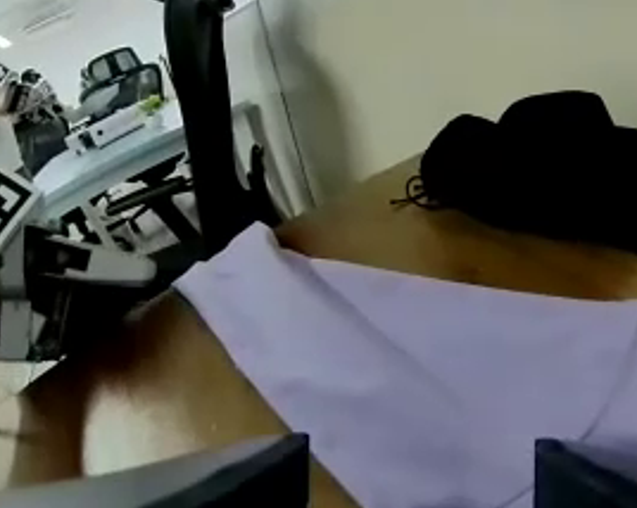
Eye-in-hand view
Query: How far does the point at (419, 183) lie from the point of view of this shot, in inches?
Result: 13.1
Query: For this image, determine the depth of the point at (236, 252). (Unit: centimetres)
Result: 31.3
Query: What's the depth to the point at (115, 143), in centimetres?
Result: 118.1
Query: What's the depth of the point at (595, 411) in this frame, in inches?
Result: 4.3
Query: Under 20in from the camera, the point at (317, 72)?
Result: Nope.
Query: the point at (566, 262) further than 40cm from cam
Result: Nope.
